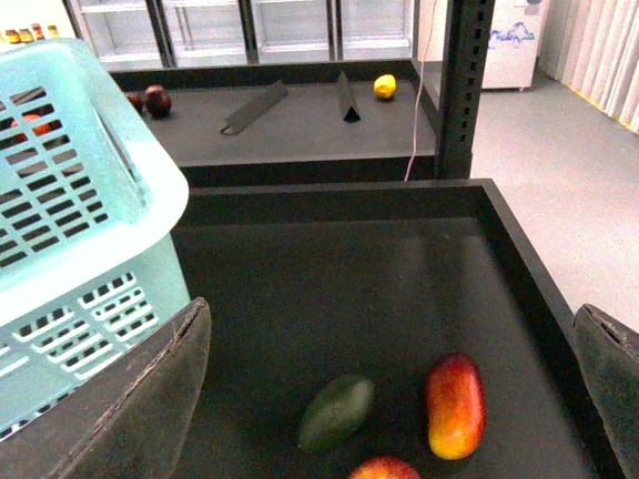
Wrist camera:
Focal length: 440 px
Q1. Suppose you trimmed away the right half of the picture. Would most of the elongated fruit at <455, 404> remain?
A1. no

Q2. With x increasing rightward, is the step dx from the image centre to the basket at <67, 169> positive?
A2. no

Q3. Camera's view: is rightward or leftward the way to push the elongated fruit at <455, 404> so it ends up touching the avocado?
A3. leftward

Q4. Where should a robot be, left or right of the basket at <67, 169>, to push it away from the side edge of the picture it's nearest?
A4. left

